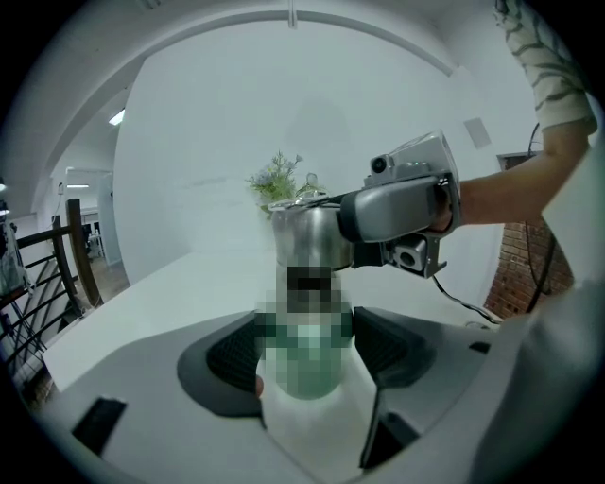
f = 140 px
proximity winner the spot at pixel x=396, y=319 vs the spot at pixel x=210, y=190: spot at pixel x=396, y=319
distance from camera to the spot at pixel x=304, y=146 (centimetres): 48.0
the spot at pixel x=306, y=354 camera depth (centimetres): 9.0
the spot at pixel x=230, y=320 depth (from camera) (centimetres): 8.3
